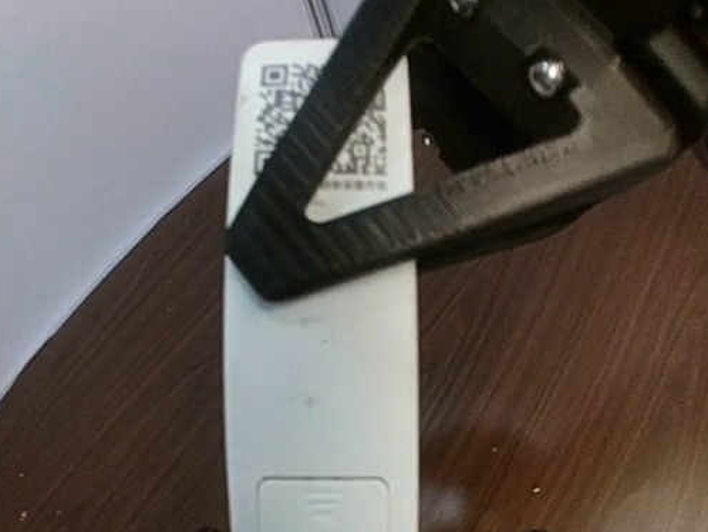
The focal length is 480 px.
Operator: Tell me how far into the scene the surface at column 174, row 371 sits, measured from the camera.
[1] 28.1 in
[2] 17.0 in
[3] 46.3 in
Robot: 2
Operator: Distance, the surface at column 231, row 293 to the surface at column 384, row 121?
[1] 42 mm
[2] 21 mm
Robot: 1
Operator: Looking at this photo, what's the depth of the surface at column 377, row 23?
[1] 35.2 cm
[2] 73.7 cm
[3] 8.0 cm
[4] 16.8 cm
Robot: 3
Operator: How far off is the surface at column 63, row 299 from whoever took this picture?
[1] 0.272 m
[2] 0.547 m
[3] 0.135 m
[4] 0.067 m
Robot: 2
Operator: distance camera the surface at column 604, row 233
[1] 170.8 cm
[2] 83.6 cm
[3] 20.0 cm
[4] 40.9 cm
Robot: 4
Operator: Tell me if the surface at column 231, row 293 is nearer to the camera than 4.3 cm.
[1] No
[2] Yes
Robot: 1
